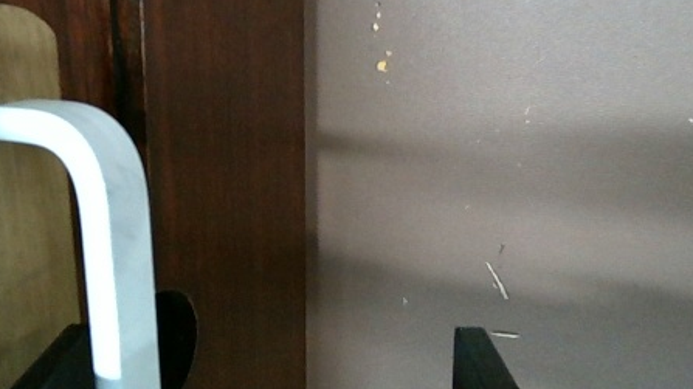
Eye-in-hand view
Q: How far is the handle located at (110, 262) from the fingertips, broken down into sideways, up-down and forward-back?
Options: 3 centimetres left; 4 centimetres up; 4 centimetres back | 3 centimetres right; 4 centimetres down; 4 centimetres back | 3 centimetres left; 4 centimetres down; 4 centimetres back | 3 centimetres right; 4 centimetres up; 4 centimetres back
A: 3 centimetres left; 4 centimetres up; 4 centimetres back
